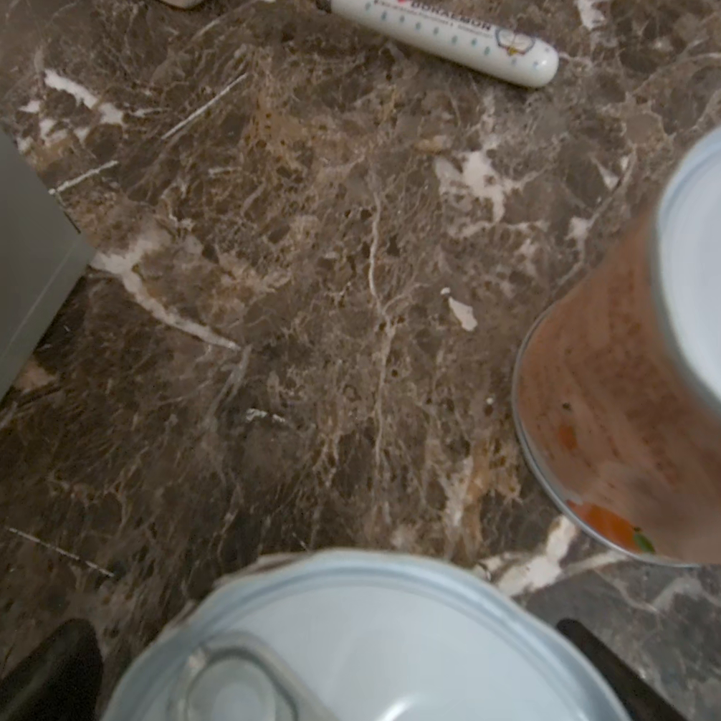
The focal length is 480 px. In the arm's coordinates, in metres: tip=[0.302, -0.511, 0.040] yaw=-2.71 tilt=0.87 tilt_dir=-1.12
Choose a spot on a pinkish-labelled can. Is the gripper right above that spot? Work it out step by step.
Pinkish-labelled can: pixel (348, 686)
Going straight down, the gripper lands at: (318, 648)
Error right in the picture ≈ 0.004 m
Error up in the picture ≈ -0.001 m
Picture right, in the arm's axes = (cos(yaw), sin(yaw)) = (cos(-2.71), sin(-2.71)) = (-0.908, -0.418)
Picture up, in the arm's axes = (-sin(yaw), cos(yaw)) = (0.418, -0.908)
Move = error right · picture right + error up · picture up = 0.004 · (-0.908, -0.418) + (-0.001) · (0.418, -0.908) = (-0.004, -0.001) m
Target = tip + move = (0.302, -0.511) + (-0.004, -0.001) = (0.298, -0.512) m
Distance to move = √((-0.004)² + (-0.001)²) = 0.004 m
Lined up (within 0.02 m)? 0.004 < 0.02, so yes
